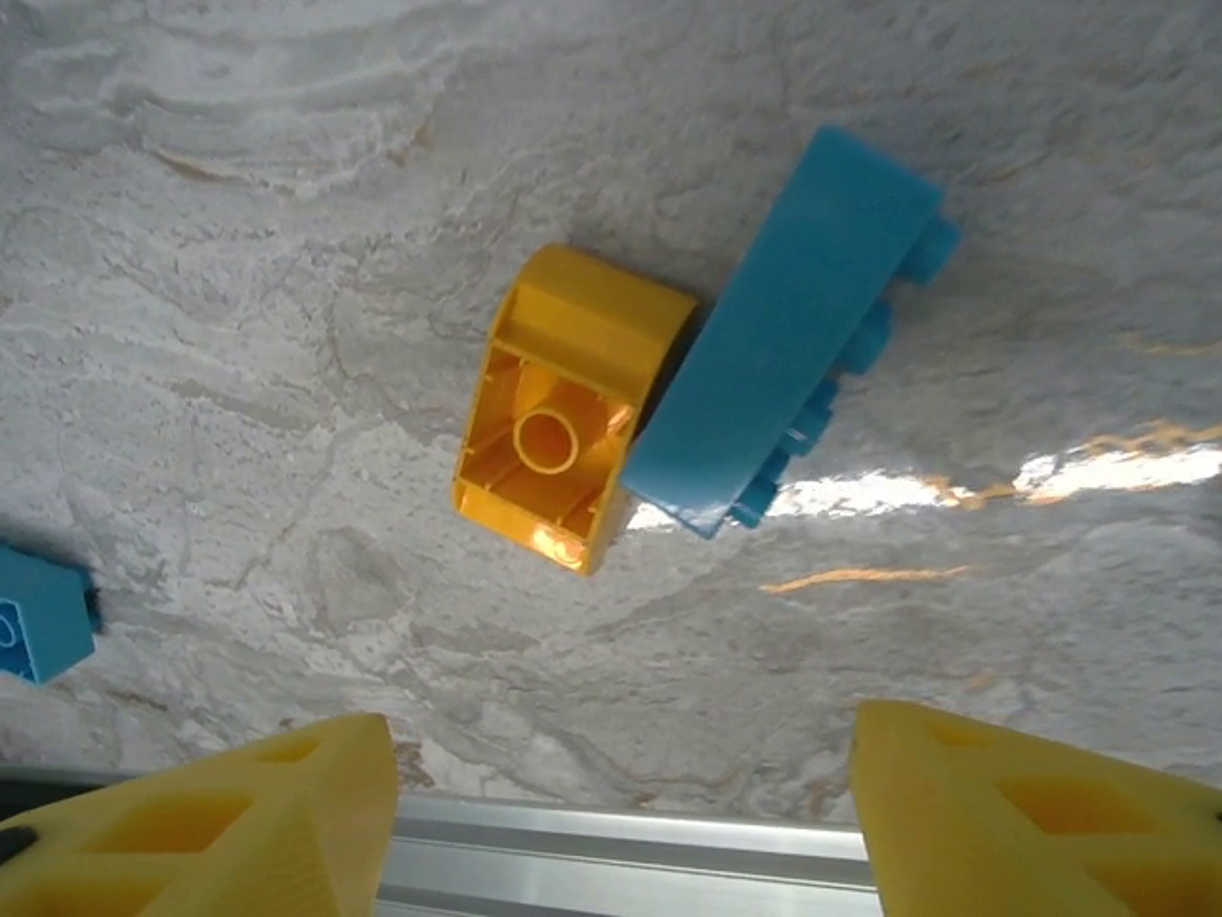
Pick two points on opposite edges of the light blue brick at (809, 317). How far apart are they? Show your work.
Actual size ~ 6.3 cm
Edges: (686, 528), (900, 164)
Size in the image = sqrt((900 - 686)**2 + (528 - 164)**2) = 422 px
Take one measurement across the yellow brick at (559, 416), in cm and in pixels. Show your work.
Actual size ~ 5.7 cm
Edges: (513, 539), (615, 269)
Size in the image = sqrt((615 - 513)**2 + (539 - 269)**2) = 289 px
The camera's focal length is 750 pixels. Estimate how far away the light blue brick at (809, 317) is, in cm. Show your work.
Distance = focal length * actual size / size in the image = 750 * 6.3 / 422 = 11.2 cm
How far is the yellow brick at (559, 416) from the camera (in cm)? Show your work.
Distance = focal length * actual size / size in the image = 750 * 5.7 / 289 = 14.8 cm
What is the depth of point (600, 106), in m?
0.138
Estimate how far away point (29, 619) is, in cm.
22.2
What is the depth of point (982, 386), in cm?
13.2
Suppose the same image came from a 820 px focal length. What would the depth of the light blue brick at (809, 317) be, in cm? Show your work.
Distance = focal length * actual size / size in the image = 820 * 6.3 / 422 = 12.2 cm
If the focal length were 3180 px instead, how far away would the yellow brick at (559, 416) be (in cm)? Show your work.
Distance = focal length * actual size / size in the image = 3180 * 5.7 / 289 = 62.7 cm
